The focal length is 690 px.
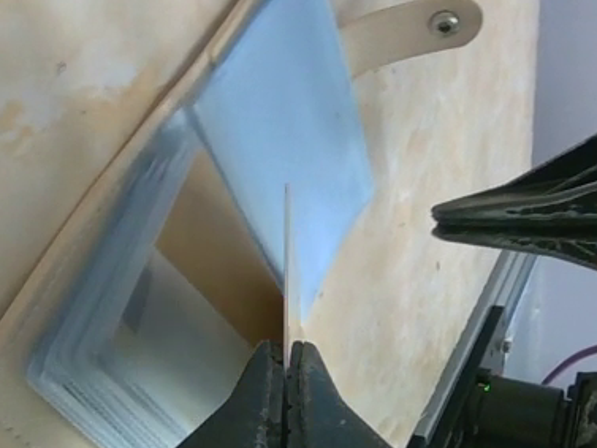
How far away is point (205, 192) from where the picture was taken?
16.7cm

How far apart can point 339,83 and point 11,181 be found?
12.0 centimetres

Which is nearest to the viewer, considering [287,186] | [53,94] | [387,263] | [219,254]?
[53,94]

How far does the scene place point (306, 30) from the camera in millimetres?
201

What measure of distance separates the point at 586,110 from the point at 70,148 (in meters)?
0.62

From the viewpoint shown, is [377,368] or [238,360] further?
[377,368]

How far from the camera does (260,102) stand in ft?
0.62

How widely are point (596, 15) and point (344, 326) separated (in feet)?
1.59

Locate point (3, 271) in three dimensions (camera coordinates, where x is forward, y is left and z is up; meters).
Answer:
(0.128, 0.056, -0.009)

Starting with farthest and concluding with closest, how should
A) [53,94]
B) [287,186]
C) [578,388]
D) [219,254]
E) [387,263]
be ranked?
[578,388]
[387,263]
[287,186]
[219,254]
[53,94]

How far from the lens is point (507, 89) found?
507 millimetres

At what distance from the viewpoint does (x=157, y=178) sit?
152mm

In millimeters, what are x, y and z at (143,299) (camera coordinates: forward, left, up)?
(145, 33, -16)

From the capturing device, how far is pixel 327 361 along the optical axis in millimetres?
273

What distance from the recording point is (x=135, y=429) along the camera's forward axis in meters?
0.15

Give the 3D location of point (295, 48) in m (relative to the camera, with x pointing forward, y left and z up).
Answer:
(0.198, 0.001, 0.050)

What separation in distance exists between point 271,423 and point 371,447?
0.02m

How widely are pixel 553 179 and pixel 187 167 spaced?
0.460 ft

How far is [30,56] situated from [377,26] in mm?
140

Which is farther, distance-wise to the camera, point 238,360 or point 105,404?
point 238,360

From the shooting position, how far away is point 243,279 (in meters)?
0.18

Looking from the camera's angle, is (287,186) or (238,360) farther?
(287,186)

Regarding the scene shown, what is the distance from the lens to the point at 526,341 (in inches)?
29.37
